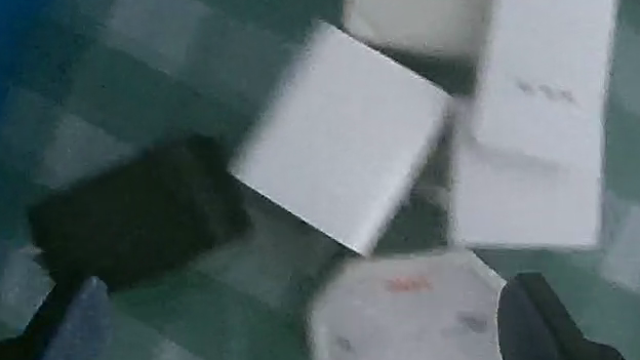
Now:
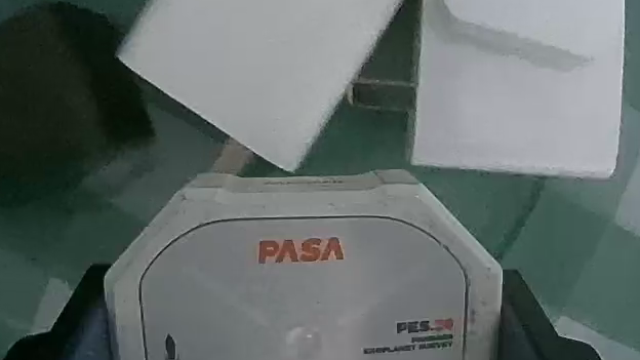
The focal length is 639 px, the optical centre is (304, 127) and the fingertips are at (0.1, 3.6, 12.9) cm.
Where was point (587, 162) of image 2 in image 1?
[576, 237]
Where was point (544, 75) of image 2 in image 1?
[543, 178]
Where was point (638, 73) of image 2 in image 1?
[616, 164]
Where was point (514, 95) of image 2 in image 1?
[523, 193]
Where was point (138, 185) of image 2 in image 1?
[242, 266]
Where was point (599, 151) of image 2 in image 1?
[585, 229]
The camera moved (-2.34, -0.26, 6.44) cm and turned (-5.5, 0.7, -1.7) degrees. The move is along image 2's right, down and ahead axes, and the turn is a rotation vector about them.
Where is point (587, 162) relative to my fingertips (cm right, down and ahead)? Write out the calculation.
In image 1: (576, 237)
Lens distortion: too large to triangulate
Depth by eye ≈ 14.1 cm
Right of the camera ≈ 6.7 cm
Down from the camera ≈ 0.8 cm
Offset = (right, down, depth) − fingertips = (6.7, 0.8, 14.1) − (0.1, 3.6, 12.9) = (6.6, -2.8, 1.2) cm
Is that point where the fingertips would close? no
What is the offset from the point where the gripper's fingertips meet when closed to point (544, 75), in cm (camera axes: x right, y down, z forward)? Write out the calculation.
In image 1: (543, 178)
Lens distortion: too large to triangulate
Depth by eye ≈ 14.0 cm
Right of the camera ≈ 5.5 cm
Down from the camera ≈ -1.2 cm
Offset = (right, down, depth) − fingertips = (5.5, -1.2, 14.0) − (0.1, 3.6, 12.9) = (5.4, -4.8, 1.1) cm
Is that point where the fingertips would close? no
